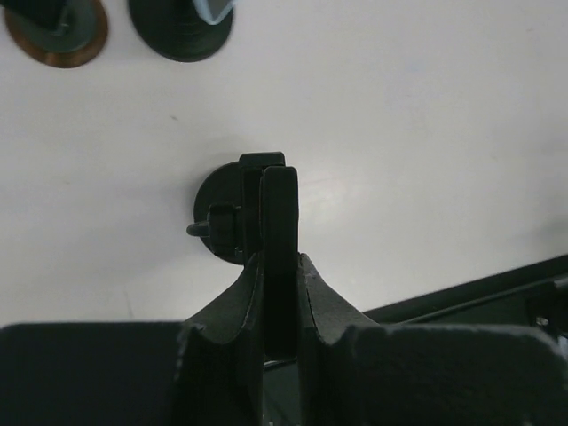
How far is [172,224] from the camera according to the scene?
0.39m

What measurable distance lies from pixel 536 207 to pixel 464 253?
148 mm

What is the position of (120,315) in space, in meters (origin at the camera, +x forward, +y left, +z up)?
(0.378, 0.182, -0.106)

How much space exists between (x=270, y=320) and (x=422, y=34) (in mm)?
485

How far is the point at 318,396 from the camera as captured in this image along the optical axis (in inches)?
2.43

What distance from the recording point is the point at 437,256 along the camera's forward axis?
1.581 ft

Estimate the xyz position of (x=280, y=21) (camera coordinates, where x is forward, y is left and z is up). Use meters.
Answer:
(0.412, 0.007, 0.235)

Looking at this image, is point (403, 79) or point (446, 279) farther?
point (446, 279)

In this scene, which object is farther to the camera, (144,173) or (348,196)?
(348,196)

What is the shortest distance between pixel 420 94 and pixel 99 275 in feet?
1.49

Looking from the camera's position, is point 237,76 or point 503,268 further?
point 503,268

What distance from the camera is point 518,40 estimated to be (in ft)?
1.66

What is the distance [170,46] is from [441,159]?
36.9 cm

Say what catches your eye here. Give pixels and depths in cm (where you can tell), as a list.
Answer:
- black phone [279, 222]: 12.1 cm
- brown-based stand [55, 31]

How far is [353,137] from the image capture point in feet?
1.45

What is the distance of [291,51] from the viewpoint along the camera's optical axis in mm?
417

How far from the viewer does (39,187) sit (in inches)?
13.90

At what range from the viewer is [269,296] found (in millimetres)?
119
